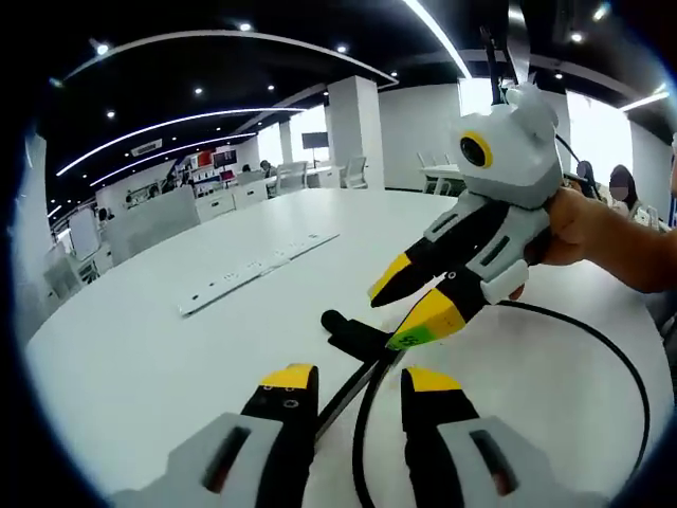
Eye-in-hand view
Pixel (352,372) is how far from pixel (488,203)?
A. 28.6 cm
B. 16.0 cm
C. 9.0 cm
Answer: B. 16.0 cm
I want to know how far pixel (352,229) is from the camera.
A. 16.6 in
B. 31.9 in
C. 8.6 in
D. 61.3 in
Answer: A. 16.6 in
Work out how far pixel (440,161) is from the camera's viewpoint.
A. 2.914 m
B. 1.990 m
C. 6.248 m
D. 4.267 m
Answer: D. 4.267 m
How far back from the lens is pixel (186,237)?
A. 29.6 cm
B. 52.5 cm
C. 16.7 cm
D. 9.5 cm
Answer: B. 52.5 cm
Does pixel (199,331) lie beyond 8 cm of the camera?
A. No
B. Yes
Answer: B. Yes
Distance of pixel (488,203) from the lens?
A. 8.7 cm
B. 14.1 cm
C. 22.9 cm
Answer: B. 14.1 cm
